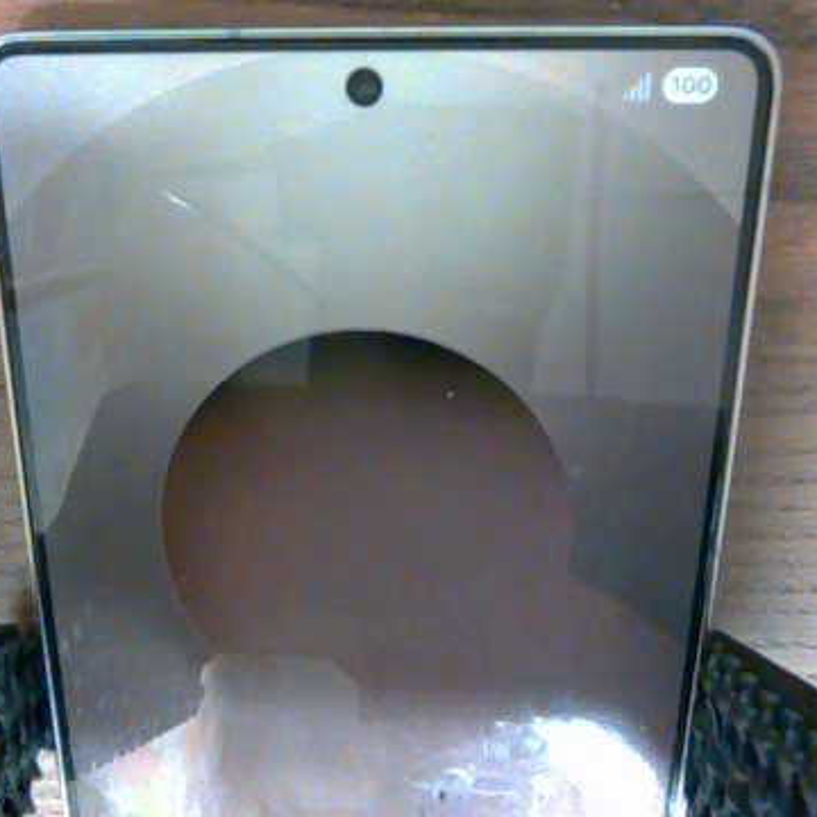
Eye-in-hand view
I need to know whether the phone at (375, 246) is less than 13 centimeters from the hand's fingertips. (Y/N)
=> Y
